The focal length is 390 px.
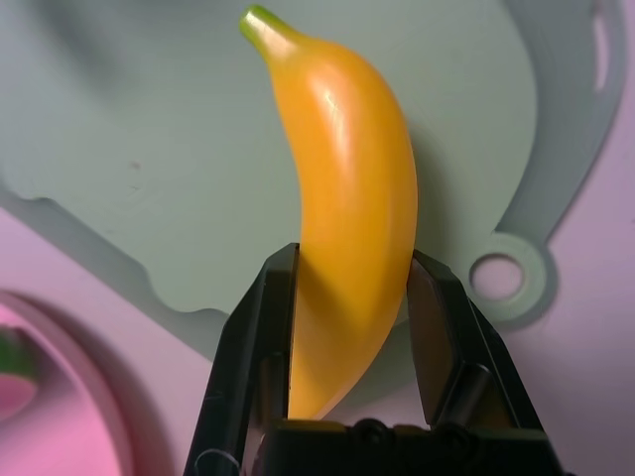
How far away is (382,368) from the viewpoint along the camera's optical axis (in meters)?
0.175

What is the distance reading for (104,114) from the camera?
7.50 inches

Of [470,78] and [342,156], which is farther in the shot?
[470,78]

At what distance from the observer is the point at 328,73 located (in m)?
0.108

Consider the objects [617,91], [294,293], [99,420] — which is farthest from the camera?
[99,420]

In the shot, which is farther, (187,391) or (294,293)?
(187,391)

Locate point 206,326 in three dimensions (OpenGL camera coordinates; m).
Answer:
(-0.055, -0.043, -0.194)

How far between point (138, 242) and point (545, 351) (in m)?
0.189

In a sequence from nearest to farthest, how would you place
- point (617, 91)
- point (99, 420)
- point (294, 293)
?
point (294, 293), point (617, 91), point (99, 420)

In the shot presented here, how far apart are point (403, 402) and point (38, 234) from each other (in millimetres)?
209

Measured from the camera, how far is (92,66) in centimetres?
18.9

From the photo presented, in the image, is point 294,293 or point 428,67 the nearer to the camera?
point 294,293

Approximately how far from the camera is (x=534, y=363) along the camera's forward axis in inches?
6.15

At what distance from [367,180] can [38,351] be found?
0.213m

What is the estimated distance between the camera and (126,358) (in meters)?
0.211

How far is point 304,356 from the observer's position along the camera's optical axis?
126mm

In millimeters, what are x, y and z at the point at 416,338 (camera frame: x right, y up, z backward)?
(28, -28, -112)

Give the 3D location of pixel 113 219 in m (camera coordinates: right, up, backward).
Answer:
(-0.103, 0.010, -0.198)

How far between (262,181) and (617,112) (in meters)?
0.136

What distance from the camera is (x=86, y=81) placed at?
19.1 cm

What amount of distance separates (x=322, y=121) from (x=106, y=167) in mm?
137

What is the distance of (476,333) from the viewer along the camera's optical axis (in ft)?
0.287

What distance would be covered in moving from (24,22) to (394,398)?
0.254 meters
